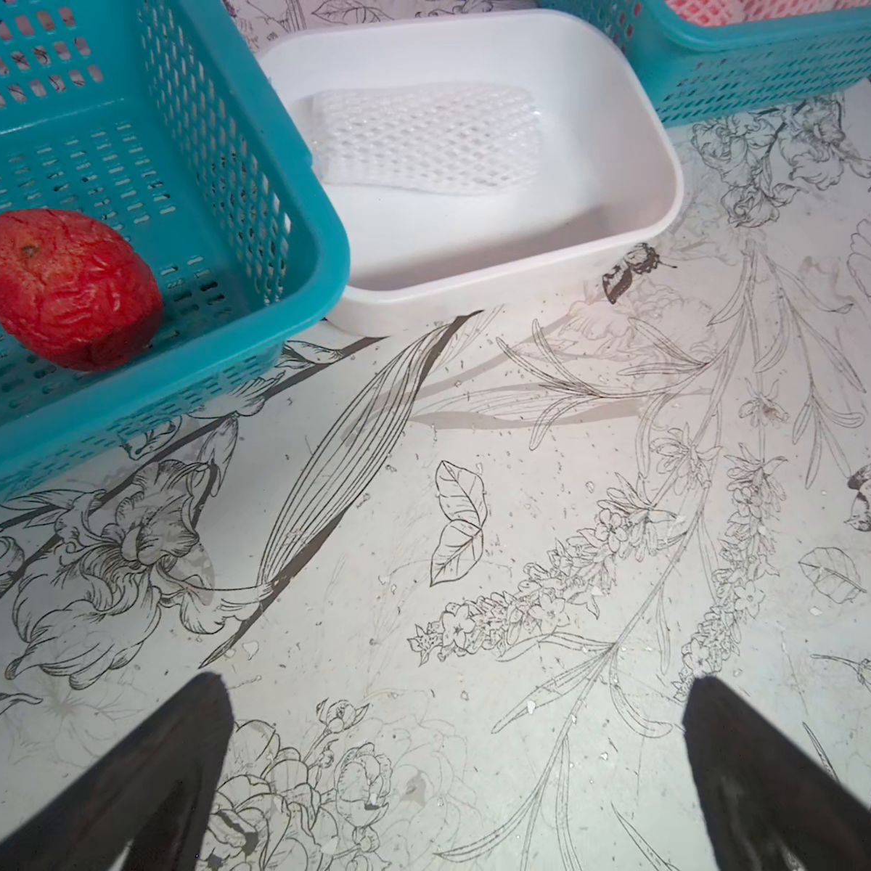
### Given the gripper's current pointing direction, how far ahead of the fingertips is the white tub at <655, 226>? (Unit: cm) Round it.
24 centimetres from the fingertips.

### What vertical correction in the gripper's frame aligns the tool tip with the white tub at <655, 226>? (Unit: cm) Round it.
The gripper should go 6 centimetres up.

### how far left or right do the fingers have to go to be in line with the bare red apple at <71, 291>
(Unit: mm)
From here, 168 millimetres left.

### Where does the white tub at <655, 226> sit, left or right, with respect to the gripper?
Pretty sure it's right.

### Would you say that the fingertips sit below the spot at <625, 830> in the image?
No.

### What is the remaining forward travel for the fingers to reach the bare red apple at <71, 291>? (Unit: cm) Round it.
15 centimetres or so.

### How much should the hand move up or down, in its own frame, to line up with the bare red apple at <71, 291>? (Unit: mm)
Go 42 millimetres up.

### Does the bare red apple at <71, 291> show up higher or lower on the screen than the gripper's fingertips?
The bare red apple at <71, 291> is higher in the camera image.

